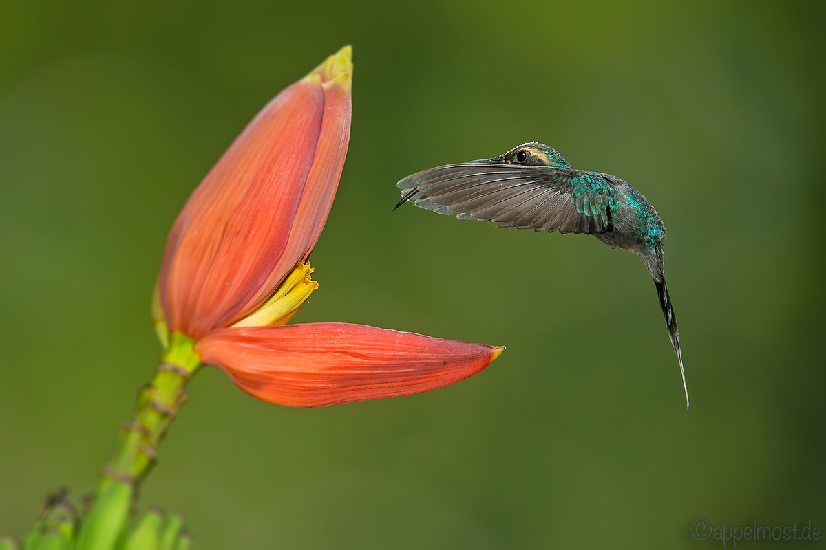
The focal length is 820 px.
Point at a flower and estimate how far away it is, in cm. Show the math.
Location: (272, 269)
Edges: (247, 125), (329, 402)
Span in pixels = √((329 - 247)² + (402 - 125)²) = 289 px
Real span ≈ 8.3 cm
Distance from the camera = focal length · real span / span in pixels = 820 · 8.3 / 289 = 23.6 cm
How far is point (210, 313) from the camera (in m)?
0.23
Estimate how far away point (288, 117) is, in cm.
24.3
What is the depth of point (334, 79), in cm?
25.6
